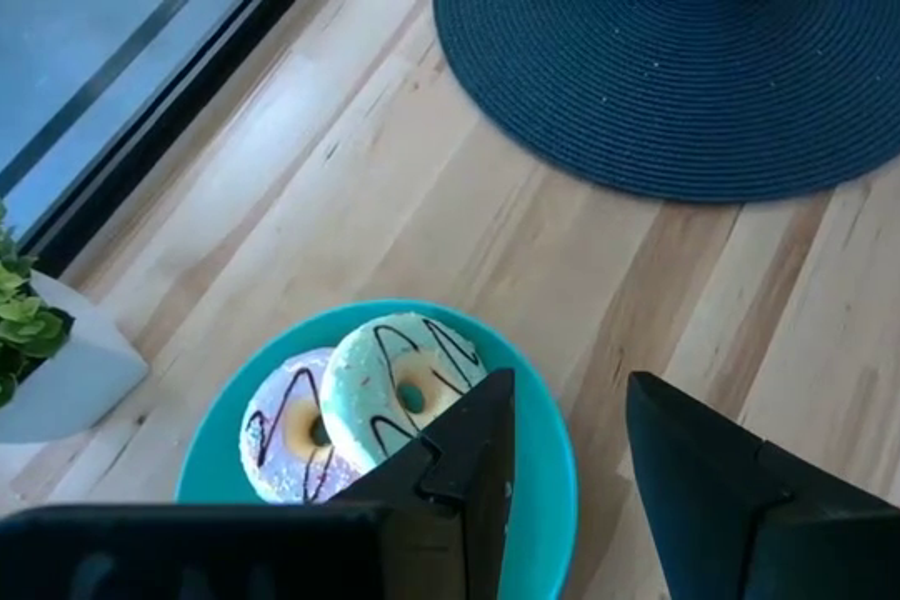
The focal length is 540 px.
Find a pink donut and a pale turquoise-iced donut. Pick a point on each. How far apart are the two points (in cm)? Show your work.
Pink donut: pixel (297, 469), depth: about 25.8 cm
Pale turquoise-iced donut: pixel (404, 369), depth: about 25.7 cm
Offset across the image: about 7.1 cm
Depth offset = 25.8 - 25.7 = 0.1 cm
Distance = sqrt(offset across the image^2 + depth offset^2) = sqrt(7.1^2 + 0.1^2) = 7.1 cm
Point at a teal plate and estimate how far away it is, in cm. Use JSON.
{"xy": [215, 484], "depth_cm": 27.1}
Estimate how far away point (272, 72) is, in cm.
38.3
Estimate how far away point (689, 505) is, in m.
0.08
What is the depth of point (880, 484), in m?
0.27
